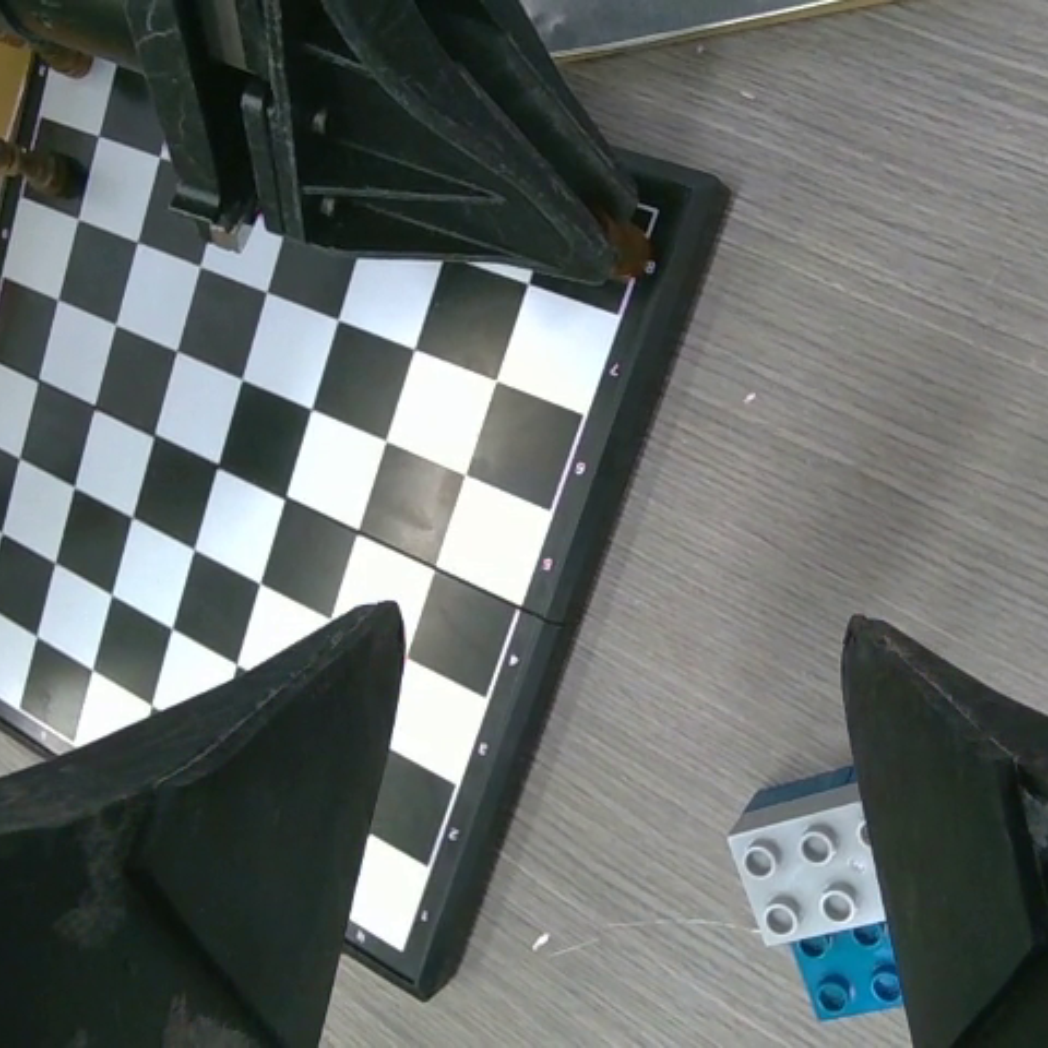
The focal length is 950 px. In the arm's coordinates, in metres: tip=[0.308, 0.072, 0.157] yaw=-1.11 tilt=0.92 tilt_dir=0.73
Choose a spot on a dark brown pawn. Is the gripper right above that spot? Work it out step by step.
Dark brown pawn: at (46, 169)
Spot straight below the gripper: (779, 581)
Gap right in the image ≈ -0.271 m
Gap up in the image ≈ 0.148 m
Image right, in the arm's axes = (cos(yaw), sin(yaw)) = (cos(-1.11), sin(-1.11)) = (0.445, -0.896)
Image up, in the arm's axes = (-sin(yaw), cos(yaw)) = (0.896, 0.445)
Move = gap right * image right + gap up * image up = -0.271 * (0.445, -0.896) + 0.148 * (0.896, 0.445) = (0.012, 0.309) m
Target = tip + move = (0.308, 0.072) + (0.012, 0.309) = (0.320, 0.381) m
Length of the move = sqrt(0.012^2 + 0.309^2) = 0.309 m
Lined up (within 0.02 m)? 0.309 >= 0.02, so no
